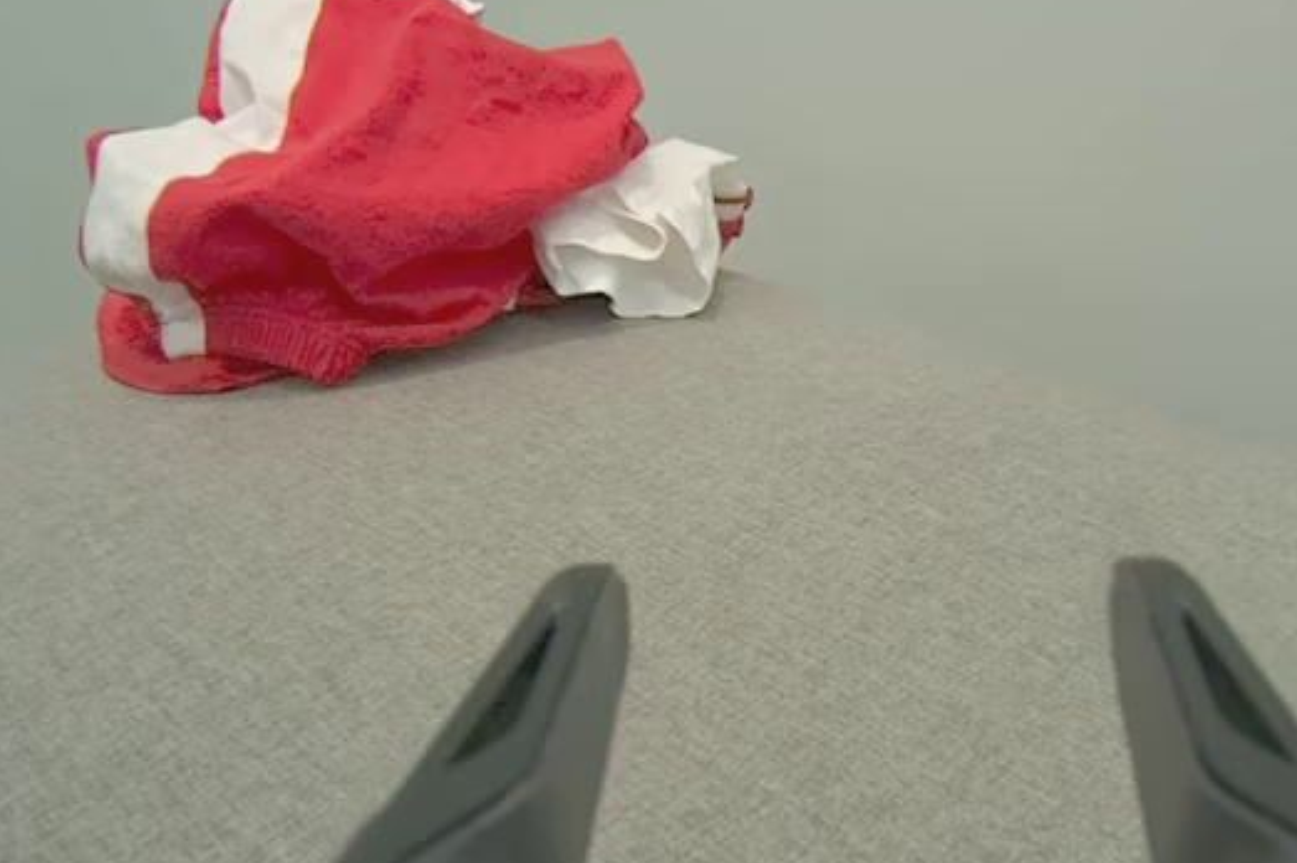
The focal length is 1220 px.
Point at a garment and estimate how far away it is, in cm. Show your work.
Position in the image: (363, 182)
Edges: (83, 255), (630, 60)
Span in pixels = √((630 - 83)² + (255 - 60)²) = 581 px
True span ≈ 20.4 cm
Distance = focal length × true span / span in pixels = 1220 × 20.4 / 581 = 42.8 cm
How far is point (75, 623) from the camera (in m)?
0.299
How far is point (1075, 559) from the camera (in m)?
0.322
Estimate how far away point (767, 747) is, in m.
0.256
